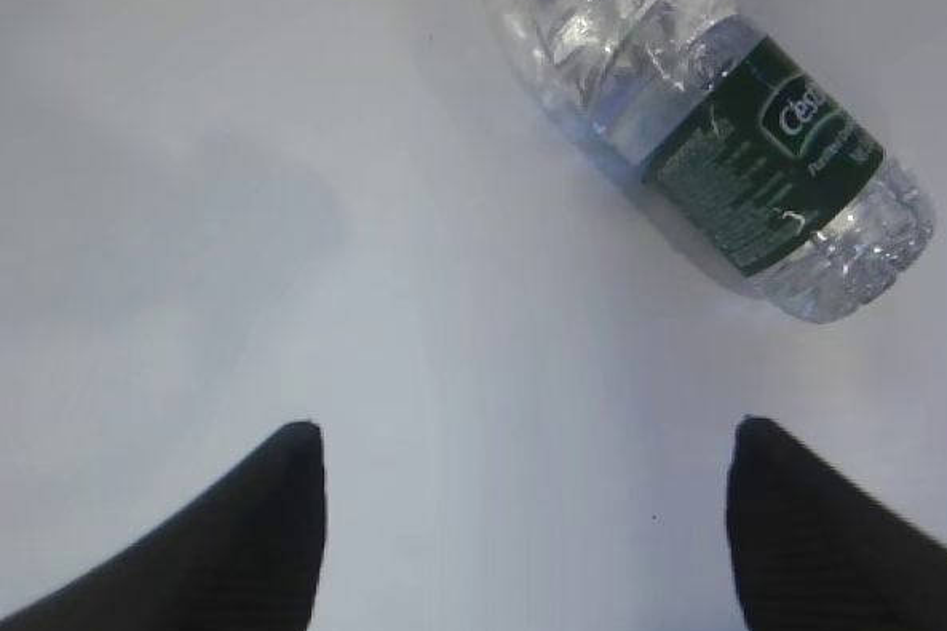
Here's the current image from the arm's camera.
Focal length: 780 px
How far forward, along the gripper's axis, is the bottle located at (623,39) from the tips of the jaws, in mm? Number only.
160
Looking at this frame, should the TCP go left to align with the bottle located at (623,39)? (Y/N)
N
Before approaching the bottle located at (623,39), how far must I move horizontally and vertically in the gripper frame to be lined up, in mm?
right by 33 / up by 51
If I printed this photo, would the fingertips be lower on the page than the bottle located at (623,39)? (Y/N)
Y
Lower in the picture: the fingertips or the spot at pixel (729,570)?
the spot at pixel (729,570)
